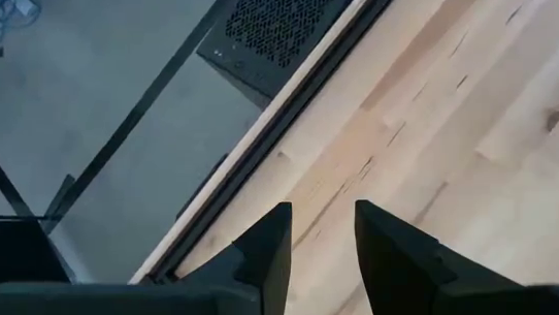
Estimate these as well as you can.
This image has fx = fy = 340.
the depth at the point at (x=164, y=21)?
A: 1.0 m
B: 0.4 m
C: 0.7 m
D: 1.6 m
D
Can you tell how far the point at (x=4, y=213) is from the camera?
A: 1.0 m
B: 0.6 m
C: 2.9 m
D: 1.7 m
D
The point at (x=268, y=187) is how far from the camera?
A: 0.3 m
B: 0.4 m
B
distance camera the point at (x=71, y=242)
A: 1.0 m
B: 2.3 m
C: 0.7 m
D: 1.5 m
D
